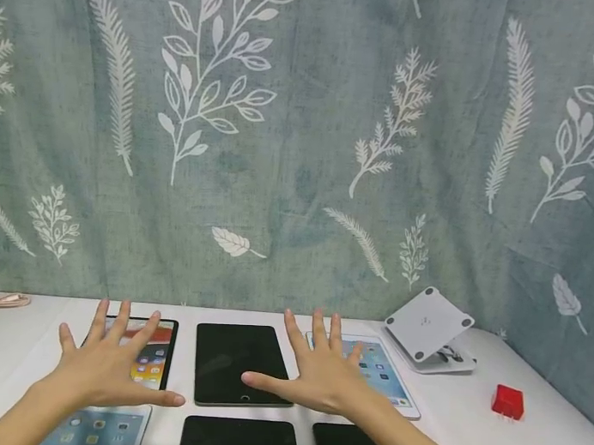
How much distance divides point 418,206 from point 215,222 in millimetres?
352

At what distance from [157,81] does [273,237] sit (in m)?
0.323

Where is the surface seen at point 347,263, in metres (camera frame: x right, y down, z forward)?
(0.090, 0.084, 0.776)

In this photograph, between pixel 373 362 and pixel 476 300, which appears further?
pixel 476 300

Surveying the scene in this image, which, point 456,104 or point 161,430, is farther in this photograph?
point 456,104

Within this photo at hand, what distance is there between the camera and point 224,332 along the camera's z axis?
0.789 metres

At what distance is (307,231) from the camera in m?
0.737

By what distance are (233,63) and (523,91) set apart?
43.8 centimetres

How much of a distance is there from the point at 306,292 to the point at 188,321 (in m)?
0.222

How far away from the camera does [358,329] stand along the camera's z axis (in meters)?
0.808

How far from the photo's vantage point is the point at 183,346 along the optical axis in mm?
629

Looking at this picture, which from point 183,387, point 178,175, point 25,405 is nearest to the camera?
point 25,405

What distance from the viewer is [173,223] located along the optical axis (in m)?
0.686

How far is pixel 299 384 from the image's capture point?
0.422 meters

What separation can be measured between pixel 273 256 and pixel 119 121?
0.344m

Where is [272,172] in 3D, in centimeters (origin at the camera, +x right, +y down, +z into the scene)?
(-4.1, -8.8, 69.0)

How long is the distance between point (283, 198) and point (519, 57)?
1.360 ft

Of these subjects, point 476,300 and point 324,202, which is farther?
point 476,300

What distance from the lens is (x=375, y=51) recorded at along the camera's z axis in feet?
2.147

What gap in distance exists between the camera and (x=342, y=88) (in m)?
0.646

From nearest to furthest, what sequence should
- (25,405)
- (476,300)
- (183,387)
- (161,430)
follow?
(25,405), (161,430), (183,387), (476,300)

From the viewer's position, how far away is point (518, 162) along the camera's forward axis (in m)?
0.726

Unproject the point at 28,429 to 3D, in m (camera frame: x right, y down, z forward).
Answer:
(-0.215, 0.185, 0.311)
